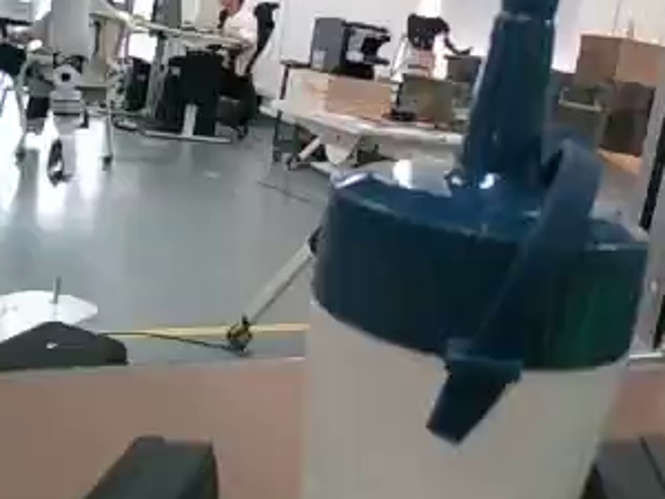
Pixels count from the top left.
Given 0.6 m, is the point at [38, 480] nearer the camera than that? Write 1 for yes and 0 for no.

1

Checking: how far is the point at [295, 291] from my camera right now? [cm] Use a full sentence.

The depth of the point at [295, 291] is 323.9 cm.

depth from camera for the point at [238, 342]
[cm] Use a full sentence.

Seen from the camera, the point at [238, 342] lies at a depth of 272.7 cm.

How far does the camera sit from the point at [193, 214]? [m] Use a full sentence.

The distance from the camera to the point at [193, 214] is 4.240 m.

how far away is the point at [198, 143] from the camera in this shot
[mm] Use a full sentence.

Measured from the camera, the point at [198, 143] is 6427 mm away.

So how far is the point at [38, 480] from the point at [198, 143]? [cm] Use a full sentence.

The real-world distance between the point at [38, 480] and the point at [198, 143] is approximately 620.5 cm.

